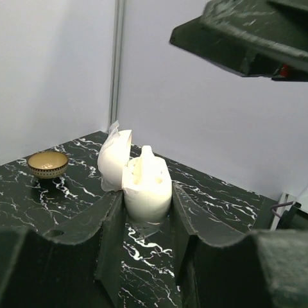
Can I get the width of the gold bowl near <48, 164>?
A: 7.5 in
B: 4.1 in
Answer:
B
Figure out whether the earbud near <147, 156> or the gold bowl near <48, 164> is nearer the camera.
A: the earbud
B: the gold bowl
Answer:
A
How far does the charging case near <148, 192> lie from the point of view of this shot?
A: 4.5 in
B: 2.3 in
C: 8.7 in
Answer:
A
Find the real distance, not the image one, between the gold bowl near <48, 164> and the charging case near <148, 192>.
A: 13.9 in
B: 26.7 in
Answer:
B
